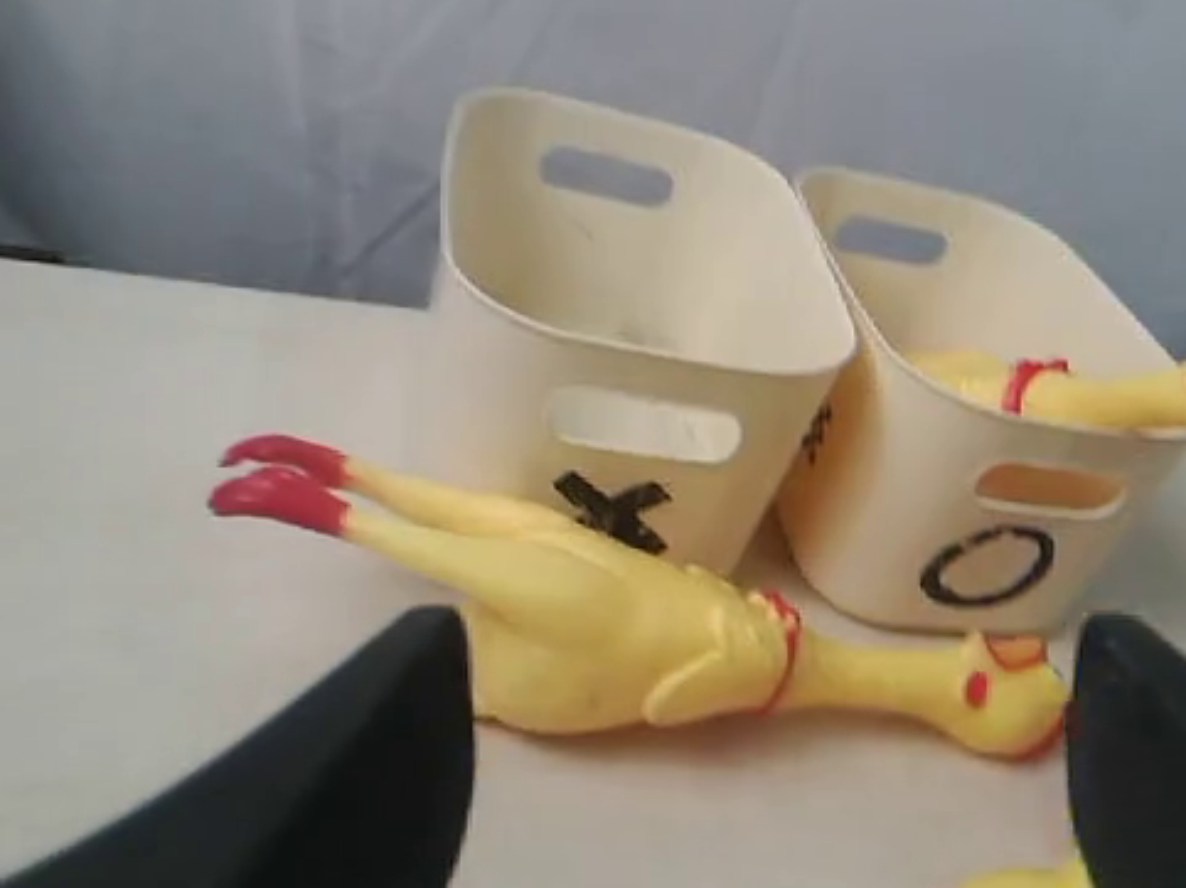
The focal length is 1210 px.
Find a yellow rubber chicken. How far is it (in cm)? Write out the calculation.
Location: (596, 635)
Endpoints: (605, 730), (652, 556)
Span in the image = sqrt((652 - 605)^2 + (730 - 556)^2) = 180 px
True span ≈ 6.8 cm
Depth = focal length * true span / span in the image = 1210 * 6.8 / 180 = 45.7 cm
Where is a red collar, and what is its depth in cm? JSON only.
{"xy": [776, 598], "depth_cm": 50.5}
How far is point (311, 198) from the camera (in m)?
0.814
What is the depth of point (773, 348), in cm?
60.3
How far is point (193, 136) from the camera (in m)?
0.781
